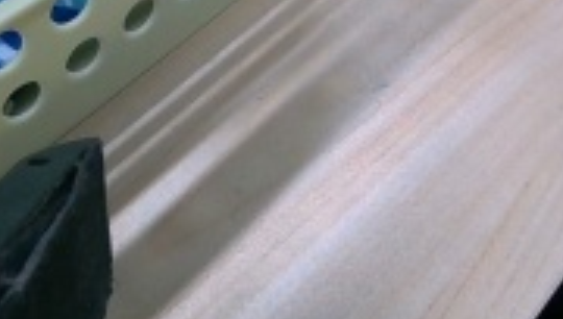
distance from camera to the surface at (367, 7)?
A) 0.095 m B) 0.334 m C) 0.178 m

C

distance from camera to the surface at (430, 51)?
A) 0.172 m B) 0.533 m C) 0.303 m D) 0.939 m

A

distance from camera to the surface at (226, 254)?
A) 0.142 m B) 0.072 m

A

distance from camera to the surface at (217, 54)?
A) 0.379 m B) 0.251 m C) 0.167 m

C

